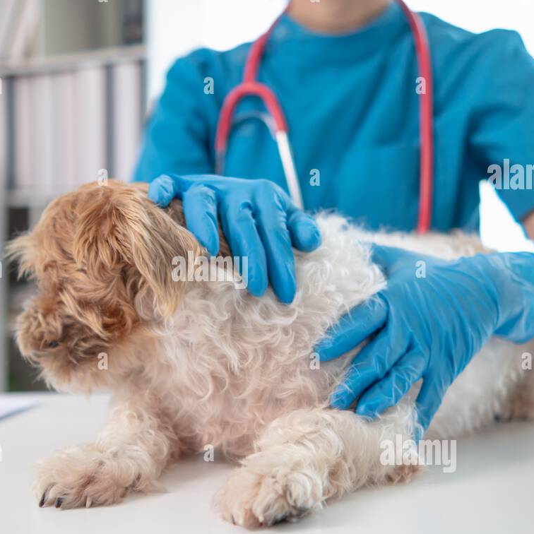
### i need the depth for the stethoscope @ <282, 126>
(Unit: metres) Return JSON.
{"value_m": 1.193}

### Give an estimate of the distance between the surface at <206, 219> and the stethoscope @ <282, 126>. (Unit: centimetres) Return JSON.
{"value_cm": 37.9}

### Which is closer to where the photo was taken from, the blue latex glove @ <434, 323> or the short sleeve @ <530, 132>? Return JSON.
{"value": "blue latex glove"}

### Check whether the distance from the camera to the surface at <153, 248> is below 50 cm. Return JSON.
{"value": false}

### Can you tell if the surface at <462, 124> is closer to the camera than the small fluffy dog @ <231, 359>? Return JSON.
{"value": false}

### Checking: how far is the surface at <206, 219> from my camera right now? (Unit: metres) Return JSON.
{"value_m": 0.844}

